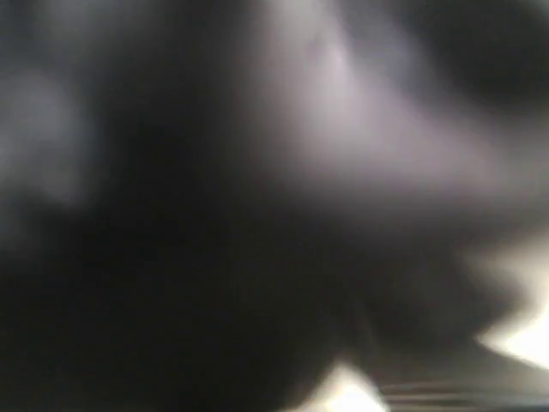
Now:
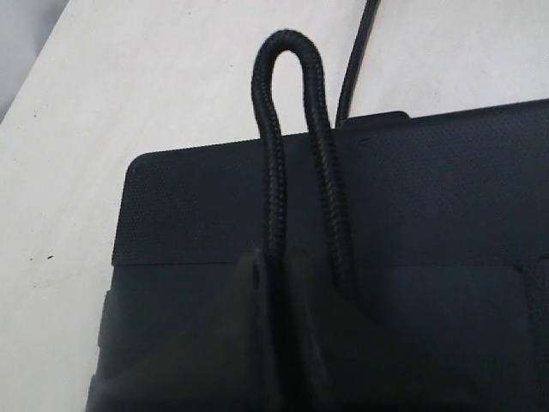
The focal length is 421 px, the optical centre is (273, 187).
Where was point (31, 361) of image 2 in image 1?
out of view
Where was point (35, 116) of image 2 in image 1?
out of view
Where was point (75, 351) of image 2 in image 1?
out of view
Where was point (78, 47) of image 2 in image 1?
out of view
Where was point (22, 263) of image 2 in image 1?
out of view
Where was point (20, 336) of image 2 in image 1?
out of view
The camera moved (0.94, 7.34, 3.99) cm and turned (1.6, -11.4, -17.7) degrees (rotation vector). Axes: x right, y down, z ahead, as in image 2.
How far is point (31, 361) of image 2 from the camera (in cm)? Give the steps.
Match in image 1: out of view, so can't triangulate
Depth ≈ 30.9 cm
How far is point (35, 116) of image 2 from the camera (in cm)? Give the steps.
Match in image 1: out of view, so can't triangulate
Depth ≈ 41.7 cm
